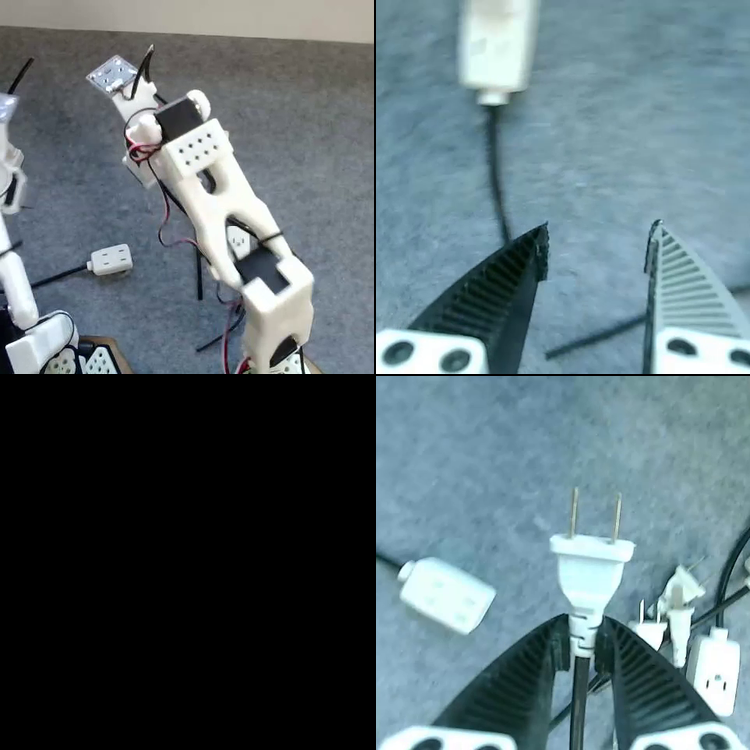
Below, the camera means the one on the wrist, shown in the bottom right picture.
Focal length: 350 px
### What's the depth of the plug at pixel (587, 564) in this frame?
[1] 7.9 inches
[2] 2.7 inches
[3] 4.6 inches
3

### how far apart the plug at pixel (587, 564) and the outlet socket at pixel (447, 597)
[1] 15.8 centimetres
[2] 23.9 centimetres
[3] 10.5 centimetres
1

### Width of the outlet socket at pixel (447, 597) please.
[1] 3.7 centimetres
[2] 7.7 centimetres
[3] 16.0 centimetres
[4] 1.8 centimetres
1

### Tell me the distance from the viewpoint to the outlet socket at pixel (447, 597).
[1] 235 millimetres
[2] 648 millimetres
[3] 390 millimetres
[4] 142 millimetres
1

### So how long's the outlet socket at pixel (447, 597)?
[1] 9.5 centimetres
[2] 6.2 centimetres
2

